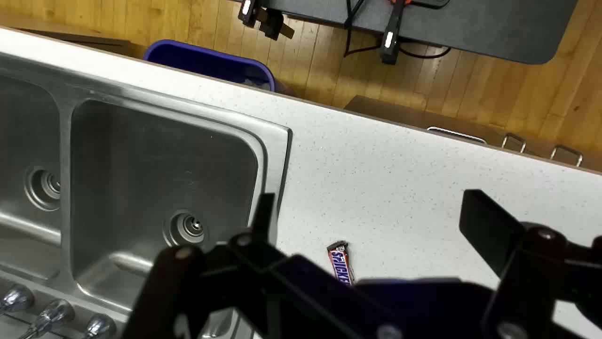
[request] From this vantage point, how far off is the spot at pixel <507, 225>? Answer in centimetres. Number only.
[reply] 12.3
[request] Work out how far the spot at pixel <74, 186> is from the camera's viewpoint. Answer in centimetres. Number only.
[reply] 66.1
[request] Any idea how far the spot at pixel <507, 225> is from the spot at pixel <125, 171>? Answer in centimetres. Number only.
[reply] 79.9
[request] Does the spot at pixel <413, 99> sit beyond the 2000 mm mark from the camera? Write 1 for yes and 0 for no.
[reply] 0
